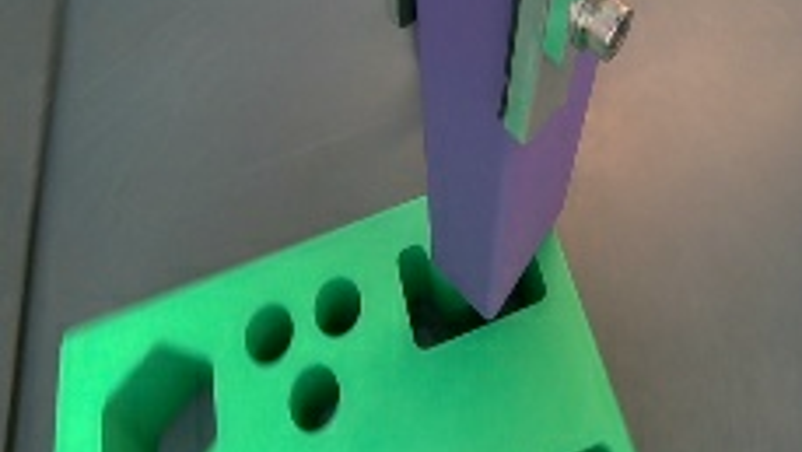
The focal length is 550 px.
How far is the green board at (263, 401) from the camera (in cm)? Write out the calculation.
Physical size ≈ 24.0 cm
Opposite edges: (61, 401), (614, 401)
Apparent size = 614 - 61 = 553 px
Depth = focal length · physical size / apparent size = 550 · 24.0 / 553 = 23.9 cm
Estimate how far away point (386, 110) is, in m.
0.357
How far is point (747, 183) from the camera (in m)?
0.324
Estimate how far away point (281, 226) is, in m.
0.327
